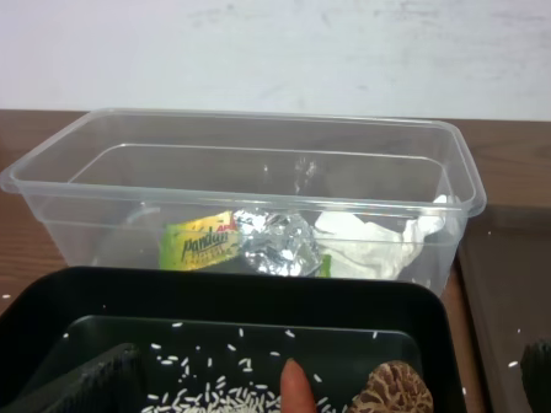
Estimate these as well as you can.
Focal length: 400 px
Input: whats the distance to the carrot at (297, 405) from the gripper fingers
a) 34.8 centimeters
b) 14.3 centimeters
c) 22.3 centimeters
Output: b)
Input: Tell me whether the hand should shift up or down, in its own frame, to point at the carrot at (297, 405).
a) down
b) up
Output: a)
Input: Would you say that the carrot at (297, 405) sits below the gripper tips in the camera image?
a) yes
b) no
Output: a)
